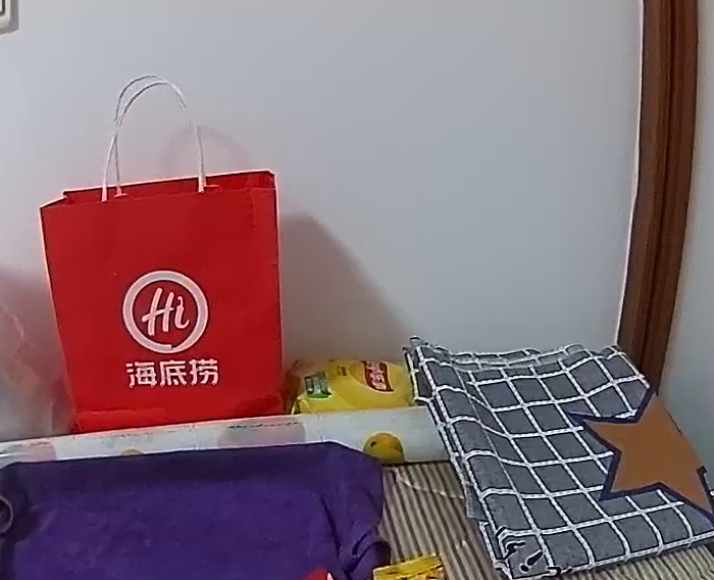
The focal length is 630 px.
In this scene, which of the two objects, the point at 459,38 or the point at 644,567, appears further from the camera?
the point at 459,38

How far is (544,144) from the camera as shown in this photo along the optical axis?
0.733 metres

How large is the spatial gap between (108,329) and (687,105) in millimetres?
705

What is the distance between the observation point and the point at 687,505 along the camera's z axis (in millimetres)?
506

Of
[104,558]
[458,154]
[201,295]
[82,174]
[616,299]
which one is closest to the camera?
[104,558]

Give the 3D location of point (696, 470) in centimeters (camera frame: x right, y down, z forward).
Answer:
(34.3, 16.0, 54.6)

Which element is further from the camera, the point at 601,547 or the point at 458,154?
the point at 458,154

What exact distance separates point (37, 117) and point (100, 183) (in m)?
0.112

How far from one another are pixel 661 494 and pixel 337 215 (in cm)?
45.5

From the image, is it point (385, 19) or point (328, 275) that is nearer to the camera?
point (385, 19)

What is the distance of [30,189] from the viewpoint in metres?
0.652

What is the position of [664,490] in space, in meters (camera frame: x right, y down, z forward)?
(0.297, 0.175, 0.527)

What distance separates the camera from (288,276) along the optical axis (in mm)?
730

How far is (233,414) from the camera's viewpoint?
62.5cm

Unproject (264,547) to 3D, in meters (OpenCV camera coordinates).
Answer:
(-0.076, 0.208, 0.477)

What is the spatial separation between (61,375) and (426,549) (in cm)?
44.8

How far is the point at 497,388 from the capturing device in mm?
657

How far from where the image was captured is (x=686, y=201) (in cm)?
70.7

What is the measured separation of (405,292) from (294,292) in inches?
5.22

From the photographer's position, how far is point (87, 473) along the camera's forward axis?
1.770 feet

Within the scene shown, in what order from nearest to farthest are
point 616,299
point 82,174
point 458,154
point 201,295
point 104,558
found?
1. point 104,558
2. point 201,295
3. point 82,174
4. point 458,154
5. point 616,299

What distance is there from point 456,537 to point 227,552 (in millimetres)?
197

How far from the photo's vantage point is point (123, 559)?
1.489 feet
